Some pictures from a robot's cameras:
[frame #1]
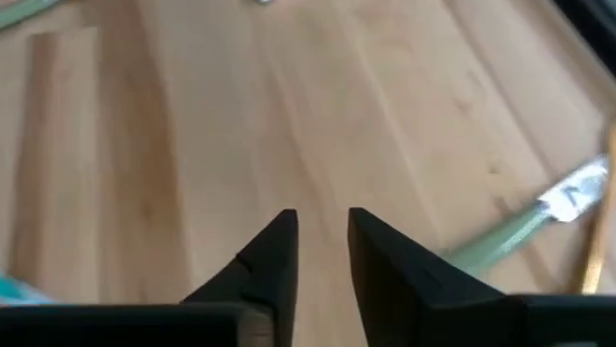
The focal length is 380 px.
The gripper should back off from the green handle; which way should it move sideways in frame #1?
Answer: left
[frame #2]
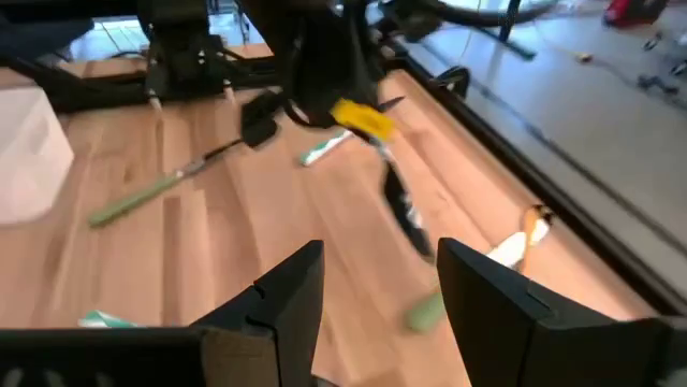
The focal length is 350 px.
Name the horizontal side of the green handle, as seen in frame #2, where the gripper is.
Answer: right
